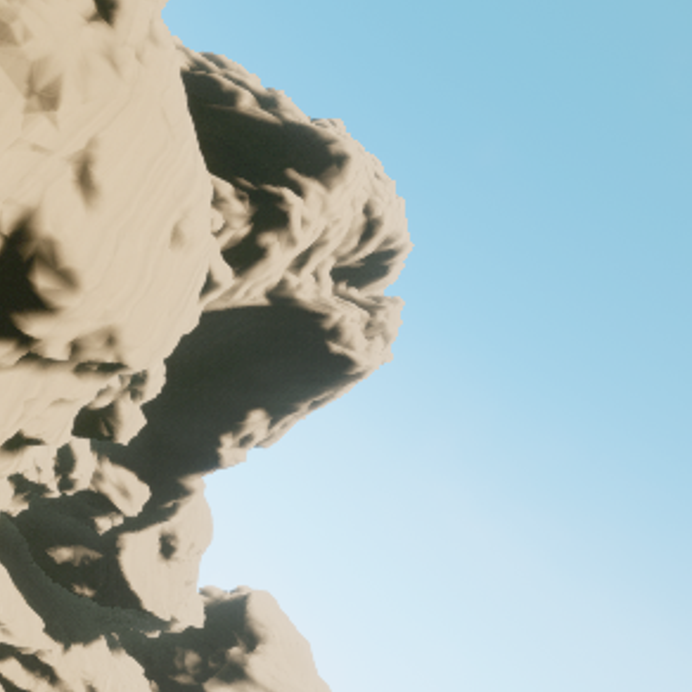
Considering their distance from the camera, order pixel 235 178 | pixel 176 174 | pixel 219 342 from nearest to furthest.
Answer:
pixel 176 174 < pixel 235 178 < pixel 219 342

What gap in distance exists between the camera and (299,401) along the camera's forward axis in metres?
59.4

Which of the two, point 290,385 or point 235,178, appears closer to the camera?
point 235,178

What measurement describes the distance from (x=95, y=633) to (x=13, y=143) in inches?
2089

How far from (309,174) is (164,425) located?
22.0m

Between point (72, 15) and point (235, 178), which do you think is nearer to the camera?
point (72, 15)

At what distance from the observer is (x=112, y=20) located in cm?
2380

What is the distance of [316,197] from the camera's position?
1813 inches

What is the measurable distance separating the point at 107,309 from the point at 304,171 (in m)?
25.7

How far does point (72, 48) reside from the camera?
66.3ft

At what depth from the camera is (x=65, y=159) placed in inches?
805

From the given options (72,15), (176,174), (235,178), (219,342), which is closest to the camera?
(72,15)

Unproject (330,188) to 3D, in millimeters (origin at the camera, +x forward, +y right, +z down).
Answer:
(47156, -1194, -10162)

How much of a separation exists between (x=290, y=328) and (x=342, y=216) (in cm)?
832

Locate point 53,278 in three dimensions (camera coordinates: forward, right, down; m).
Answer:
(20.56, -8.41, -1.99)

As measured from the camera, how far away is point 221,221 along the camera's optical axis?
4013 cm

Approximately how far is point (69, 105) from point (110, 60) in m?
4.07

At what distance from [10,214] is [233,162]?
24.8 meters

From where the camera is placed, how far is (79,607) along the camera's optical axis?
62.9m

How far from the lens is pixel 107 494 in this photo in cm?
5137

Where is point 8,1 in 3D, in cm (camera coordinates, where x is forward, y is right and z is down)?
(1899, -946, -971)

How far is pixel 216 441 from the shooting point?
57.4 metres
